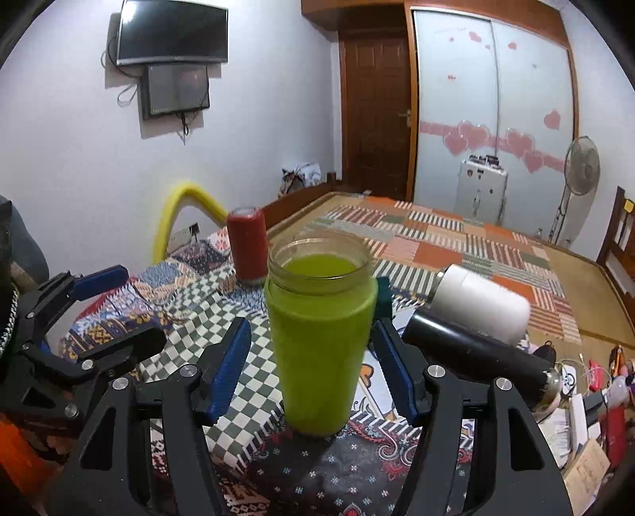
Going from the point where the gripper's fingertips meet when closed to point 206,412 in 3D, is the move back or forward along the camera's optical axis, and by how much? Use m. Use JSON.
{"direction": "back", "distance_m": 0.070}

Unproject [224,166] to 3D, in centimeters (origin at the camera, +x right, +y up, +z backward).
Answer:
(-55.1, 61.6, -142.1)

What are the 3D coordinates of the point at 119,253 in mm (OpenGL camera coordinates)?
(-947, 46, -948)

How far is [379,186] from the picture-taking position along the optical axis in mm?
2662

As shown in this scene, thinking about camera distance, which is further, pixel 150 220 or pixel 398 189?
pixel 398 189

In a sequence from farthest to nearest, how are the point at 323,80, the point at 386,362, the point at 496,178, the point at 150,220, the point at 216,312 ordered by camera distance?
1. the point at 323,80
2. the point at 496,178
3. the point at 150,220
4. the point at 216,312
5. the point at 386,362

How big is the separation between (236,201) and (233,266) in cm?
125.6

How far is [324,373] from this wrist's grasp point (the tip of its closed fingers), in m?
0.03

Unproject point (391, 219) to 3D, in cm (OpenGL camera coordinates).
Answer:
(37.7, 20.1, -108.3)

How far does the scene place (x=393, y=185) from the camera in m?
2.55

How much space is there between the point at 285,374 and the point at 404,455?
0.14 m

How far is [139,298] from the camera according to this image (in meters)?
0.45

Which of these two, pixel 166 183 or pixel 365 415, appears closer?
pixel 365 415

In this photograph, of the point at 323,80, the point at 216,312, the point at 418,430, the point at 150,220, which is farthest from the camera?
the point at 323,80

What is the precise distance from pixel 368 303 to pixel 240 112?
67.08 inches

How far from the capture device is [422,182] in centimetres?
189.0

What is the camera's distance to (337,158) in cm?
276.3

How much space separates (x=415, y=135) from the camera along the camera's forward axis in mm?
1703

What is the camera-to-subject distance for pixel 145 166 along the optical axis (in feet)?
3.12

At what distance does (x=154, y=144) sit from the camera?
952mm

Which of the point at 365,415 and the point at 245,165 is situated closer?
the point at 365,415

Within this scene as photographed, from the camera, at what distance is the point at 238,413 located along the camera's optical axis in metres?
0.21

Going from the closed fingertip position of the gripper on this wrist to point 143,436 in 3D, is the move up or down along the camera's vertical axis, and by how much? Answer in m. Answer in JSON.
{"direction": "down", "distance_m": 0.022}

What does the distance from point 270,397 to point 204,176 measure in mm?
1399

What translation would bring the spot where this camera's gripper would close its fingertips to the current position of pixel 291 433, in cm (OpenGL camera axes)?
(-1.8, -12.3, -6.0)

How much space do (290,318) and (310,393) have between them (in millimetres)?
65

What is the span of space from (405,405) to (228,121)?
5.481 ft
